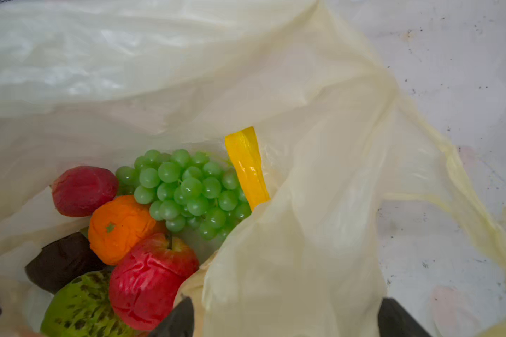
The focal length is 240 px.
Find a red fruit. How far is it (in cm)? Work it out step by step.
Position in the image: (87, 185)
Edge pixels: (69, 169), (97, 208)
Size in pixels = √((97 − 69)² + (208 − 169)²) = 48 px
Actual size ≈ 4.9 cm
Depth = focal length × actual size ÷ size in pixels = 240 × 4.9 ÷ 48 = 24.5 cm
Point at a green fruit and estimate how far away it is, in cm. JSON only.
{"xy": [82, 324], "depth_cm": 19.1}
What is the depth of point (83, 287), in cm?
20.3
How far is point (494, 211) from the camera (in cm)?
21.3
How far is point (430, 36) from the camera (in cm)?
27.3
